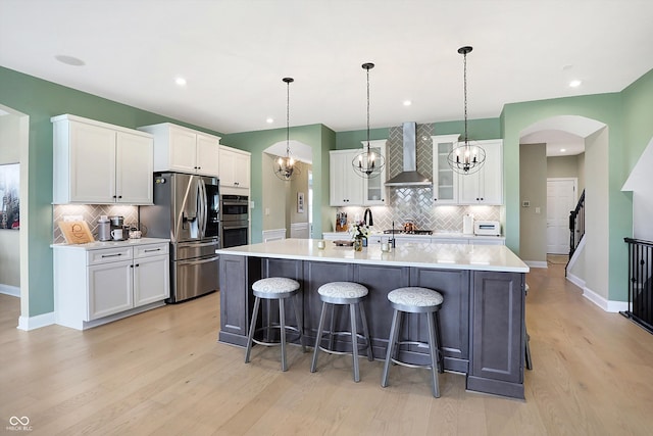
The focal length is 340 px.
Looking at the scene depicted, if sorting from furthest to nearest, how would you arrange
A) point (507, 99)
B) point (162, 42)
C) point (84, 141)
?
1. point (507, 99)
2. point (84, 141)
3. point (162, 42)

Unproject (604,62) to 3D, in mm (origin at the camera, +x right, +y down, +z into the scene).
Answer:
(2852, -1591, 3443)

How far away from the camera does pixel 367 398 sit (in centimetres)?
231

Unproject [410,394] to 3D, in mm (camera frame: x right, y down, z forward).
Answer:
(592, 1241, 2359)

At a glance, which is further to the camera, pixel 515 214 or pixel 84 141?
pixel 515 214

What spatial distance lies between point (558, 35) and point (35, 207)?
5.48 m

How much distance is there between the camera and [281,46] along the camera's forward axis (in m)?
3.09

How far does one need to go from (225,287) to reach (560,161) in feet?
30.8

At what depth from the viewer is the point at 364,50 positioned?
317 cm

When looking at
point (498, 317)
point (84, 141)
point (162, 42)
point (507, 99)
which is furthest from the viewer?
point (507, 99)

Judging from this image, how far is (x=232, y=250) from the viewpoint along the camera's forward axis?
127 inches

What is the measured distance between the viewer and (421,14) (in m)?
2.60

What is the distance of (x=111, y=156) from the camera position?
4.18 meters

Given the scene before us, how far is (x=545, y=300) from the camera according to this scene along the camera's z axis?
4.73 m

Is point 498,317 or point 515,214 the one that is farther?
point 515,214

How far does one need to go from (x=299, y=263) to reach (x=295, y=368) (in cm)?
91

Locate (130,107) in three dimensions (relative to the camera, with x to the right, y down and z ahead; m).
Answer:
(-2.77, -1.55, 4.73)

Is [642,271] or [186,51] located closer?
[186,51]

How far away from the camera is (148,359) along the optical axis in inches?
115

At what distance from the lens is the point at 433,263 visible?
2.44m

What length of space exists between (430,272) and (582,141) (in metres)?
6.54

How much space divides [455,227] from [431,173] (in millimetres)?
1030

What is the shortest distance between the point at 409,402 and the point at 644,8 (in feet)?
11.0
